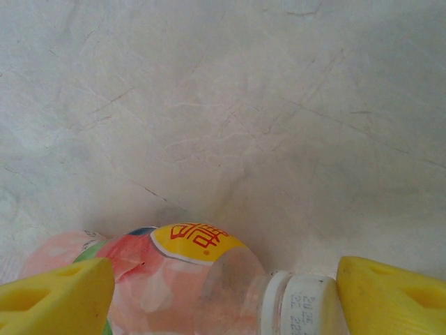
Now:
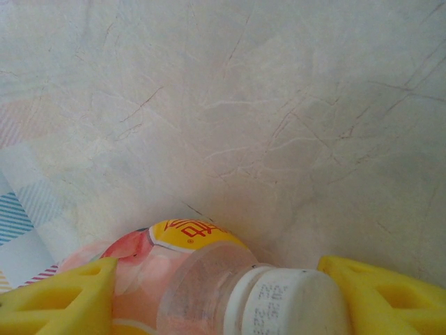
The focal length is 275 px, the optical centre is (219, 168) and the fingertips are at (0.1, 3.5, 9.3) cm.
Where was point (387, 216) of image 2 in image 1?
[289, 186]
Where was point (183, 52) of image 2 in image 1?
[155, 63]
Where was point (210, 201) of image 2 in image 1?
[165, 183]
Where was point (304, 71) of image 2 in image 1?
[242, 87]
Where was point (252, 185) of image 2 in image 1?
[201, 169]
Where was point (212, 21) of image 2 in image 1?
[181, 44]
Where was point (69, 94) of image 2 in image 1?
[34, 84]
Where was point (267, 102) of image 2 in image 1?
[216, 106]
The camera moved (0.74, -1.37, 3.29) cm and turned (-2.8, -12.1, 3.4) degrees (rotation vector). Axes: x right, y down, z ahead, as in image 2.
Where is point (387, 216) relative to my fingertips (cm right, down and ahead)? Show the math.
Same point in image 1: (289, 186)
Lens distortion: small
With the camera's turn undone = (289, 186) rotated by (2.8, 12.1, -3.4) degrees = (356, 167)
Parallax in y = 167 - 216 = -49 px
Pixels from centre = 167 - 168 = -1 px
Depth = (focal length * move down - pixels from centre * move ahead) / parallax = (275 * (-1.37) - (-1) * 3.29) / (-49) = (-376.75 - (-3.29)) / (-49) = -373.46 / (-49) = 7.6 cm
Right of the camera = (x - centre x) * depth / focal length = (387 - 219) * 7.6 / 275 = 4.6 cm
Down from the camera = (y - centre y) * depth / focal length = (216 - 168) * 7.6 / 275 = 1.3 cm
From the fingertips = (right, down, depth) - fingertips = (4.6, 1.3, 7.6) - (0.1, 3.5, 9.3) = (4.5, -2.2, -1.7) cm
Would closing now pinch that exact spot? no
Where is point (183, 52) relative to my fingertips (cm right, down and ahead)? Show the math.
Same point in image 1: (155, 63)
Lens distortion: small
With the camera's turn undone = (155, 63) rotated by (2.8, 12.1, -3.4) degrees = (207, 53)
Parallax in x = 207 - 183 = 24 px
Pixels from centre = 207 - 219 = -12 px
Depth = (focal length * move right - pixels from centre * move ahead) / parallax = (275 * 0.74 - (-12) * 3.29) / 24 = (203.5 - (-39.48)) / 24 = 242.98 / 24 = 10.1 cm
Right of the camera = (x - centre x) * depth / focal length = (183 - 219) * 10.1 / 275 = -1.3 cm
Down from the camera = (y - centre y) * depth / focal length = (52 - 168) * 10.1 / 275 = -4.3 cm
From the fingertips = (right, down, depth) - fingertips = (-1.3, -4.3, 10.1) - (0.1, 3.5, 9.3) = (-1.4, -7.8, 0.8) cm
Would closing now pinch that exact spot? no
